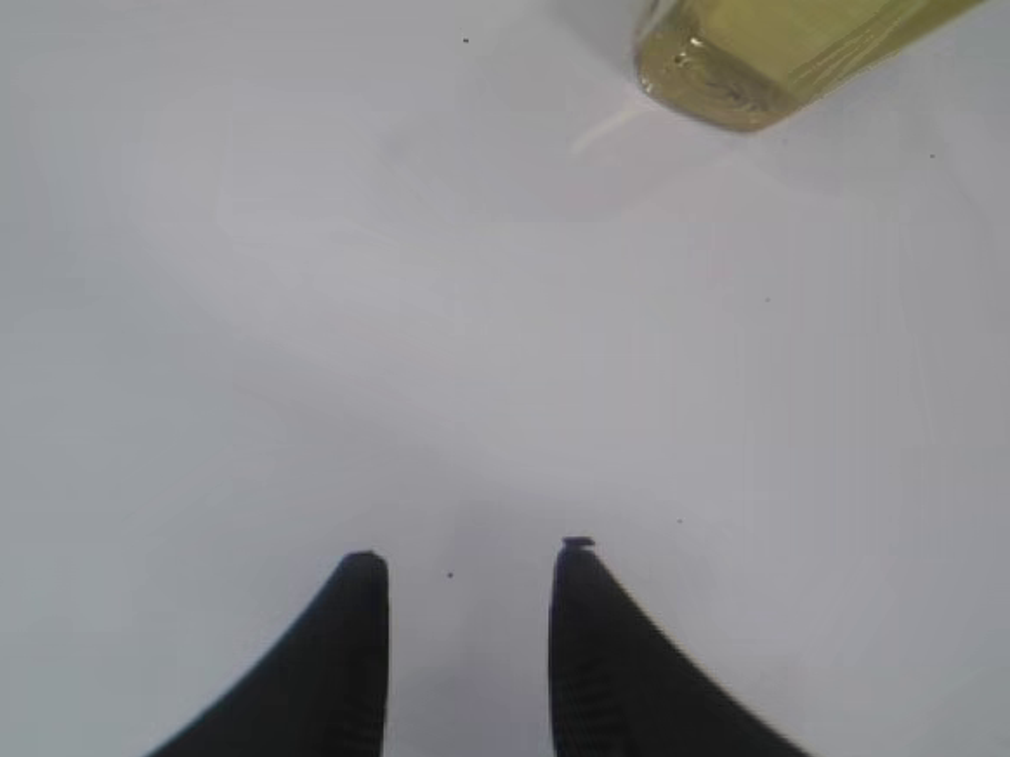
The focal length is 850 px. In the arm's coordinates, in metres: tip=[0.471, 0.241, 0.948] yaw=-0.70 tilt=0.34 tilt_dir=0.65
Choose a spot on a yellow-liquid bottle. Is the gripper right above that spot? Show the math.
Yellow-liquid bottle: pixel (738, 65)
Spot straight below the gripper: (423, 460)
Error right in the picture: about 0.096 m
Error up in the picture: about 0.129 m
Picture right, in the arm's axes = (cos(yaw), sin(yaw)) = (cos(-0.70), sin(-0.70)) = (0.765, -0.644)
Picture up, in the arm's axes = (-sin(yaw), cos(yaw)) = (0.644, 0.765)
Move = error right * picture right + error up * picture up = 0.096 * (0.765, -0.644) + 0.129 * (0.644, 0.765) = (0.157, 0.037) m
Goal = tip + move = (0.471, 0.241) + (0.157, 0.037) = (0.628, 0.278) m
Length of the move = sqrt(0.157^2 + 0.037^2) = 0.161 m
Lined up (within 0.02 m)? 0.161 >= 0.02, so no
